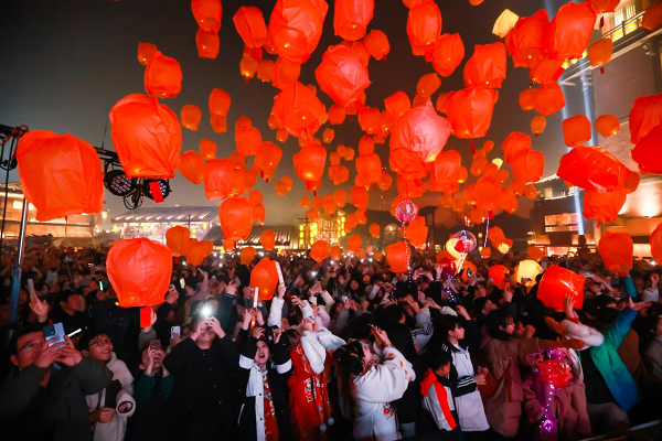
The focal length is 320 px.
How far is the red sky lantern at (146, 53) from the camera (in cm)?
463.7
